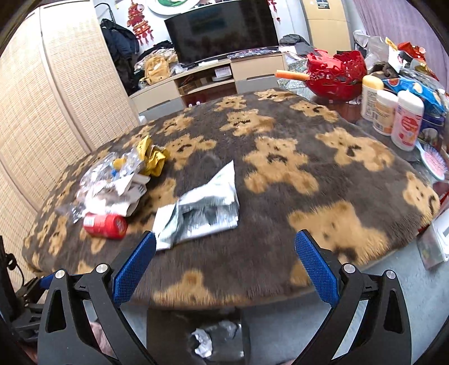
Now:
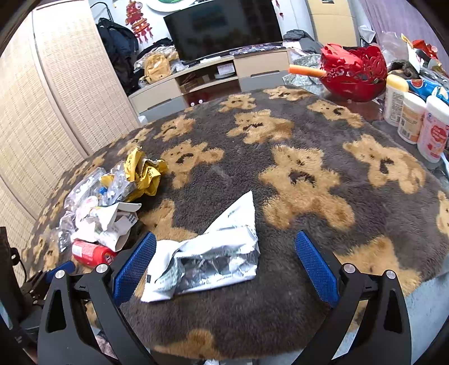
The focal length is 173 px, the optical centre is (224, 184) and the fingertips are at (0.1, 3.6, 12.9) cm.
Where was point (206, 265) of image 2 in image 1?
[199, 216]
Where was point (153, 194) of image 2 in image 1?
[158, 174]
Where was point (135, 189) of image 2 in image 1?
[144, 169]
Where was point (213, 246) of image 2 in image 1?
[205, 196]
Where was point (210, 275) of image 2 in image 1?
[202, 225]
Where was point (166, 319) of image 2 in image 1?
[165, 266]
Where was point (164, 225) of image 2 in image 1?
[167, 196]
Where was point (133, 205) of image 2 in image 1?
[143, 177]
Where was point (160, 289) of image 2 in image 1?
[162, 238]
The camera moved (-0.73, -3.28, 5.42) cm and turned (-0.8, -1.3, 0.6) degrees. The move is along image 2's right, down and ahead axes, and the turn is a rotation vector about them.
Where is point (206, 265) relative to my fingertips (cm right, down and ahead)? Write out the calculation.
Match in image 1: (199, 216)
Lens distortion: too large to triangulate
Depth by eye ≈ 12.7 cm
Right of the camera ≈ -1.4 cm
Down from the camera ≈ 6.4 cm
From the fingertips = (right, down, depth) − fingertips = (-1.4, 6.4, 12.7) − (0.1, 3.6, 12.9) = (-1.5, 2.8, -0.2) cm
Between the fingers? no
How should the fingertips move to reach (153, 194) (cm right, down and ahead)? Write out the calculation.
Match in image 1: (158, 174)
Lens distortion: small
With the camera's turn undone = (158, 174) rotated by (0.8, 1.3, -0.6) degrees = (162, 172)
Parallax in y = 172 − 194 = -22 px
Pixels from centre = 172 − 184 = -12 px
Depth = (focal length × move down − pixels from centre × move ahead) / parallax = (173 × (-3.28) − (-12) × 5.42) / (-22) = (-567.44 − (-65.04)) / (-22) = -502.4 / (-22) = 22.8 cm
Right of the camera ≈ -9.8 cm
Down from the camera ≈ 1.3 cm
From the fingertips = (right, down, depth) − fingertips = (-9.8, 1.3, 22.8) − (0.1, 3.6, 12.9) = (-9.9, -2.3, 9.9) cm
Between the fingers? no
